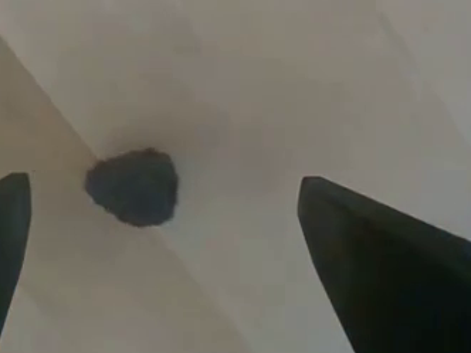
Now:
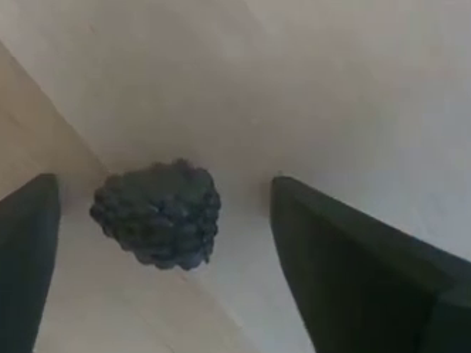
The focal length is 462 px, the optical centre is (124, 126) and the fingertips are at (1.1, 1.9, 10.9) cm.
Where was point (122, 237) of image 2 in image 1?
[108, 204]
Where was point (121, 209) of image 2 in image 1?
[107, 184]
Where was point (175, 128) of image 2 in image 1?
[144, 126]
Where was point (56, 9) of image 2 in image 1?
[61, 46]
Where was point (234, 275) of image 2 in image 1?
[189, 231]
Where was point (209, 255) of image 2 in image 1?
[172, 216]
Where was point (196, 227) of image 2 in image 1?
[163, 196]
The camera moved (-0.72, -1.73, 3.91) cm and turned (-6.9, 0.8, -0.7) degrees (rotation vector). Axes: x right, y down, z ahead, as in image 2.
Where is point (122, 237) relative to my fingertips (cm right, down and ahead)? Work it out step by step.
Same point in image 1: (108, 204)
Lens distortion: small
With the camera's turn undone = (108, 204) rotated by (6.9, -0.8, 0.7) degrees = (101, 147)
Disparity in y = 147 - 237 = -90 px
Pixels from centre = 147 - 126 = 21 px
Depth = (focal length * move down - pixels from centre * move ahead) / disparity = (462 * (-1.73) - 21 * 3.91) / (-90) = (-799.26 - 82.11) / (-90) = -881.37 / (-90) = 9.8 cm
Right of the camera = (x - centre x) * depth / focal length = (122 - 124) * 9.8 / 462 = 0.0 cm
Down from the camera = (y - centre y) * depth / focal length = (237 - 126) * 9.8 / 462 = 2.4 cm
Offset = (right, down, depth) - fingertips = (0.0, 2.4, 9.8) - (1.1, 1.9, 10.9) = (-1.1, 0.5, -1.1) cm
Is that point where the fingertips would close? yes
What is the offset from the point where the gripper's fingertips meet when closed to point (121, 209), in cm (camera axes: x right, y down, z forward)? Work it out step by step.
Same point in image 1: (107, 184)
Lens distortion: small
With the camera's turn undone = (107, 184) rotated by (6.9, -0.8, 0.7) degrees = (100, 128)
Disparity in y = 128 - 209 = -81 px
Pixels from centre = 128 - 126 = 2 px
Depth = (focal length * move down - pixels from centre * move ahead) / disparity = (462 * (-1.73) - 2 * 3.91) / (-81) = (-799.26 - 7.82) / (-81) = -807.08 / (-81) = 10.0 cm
Right of the camera = (x - centre x) * depth / focal length = (121 - 124) * 10.0 / 462 = -0.1 cm
Down from the camera = (y - centre y) * depth / focal length = (209 - 126) * 10.0 / 462 = 1.8 cm
Offset = (right, down, depth) - fingertips = (-0.1, 1.8, 10.0) - (1.1, 1.9, 10.9) = (-1.2, -0.1, -0.9) cm
Is that point where the fingertips would close? yes
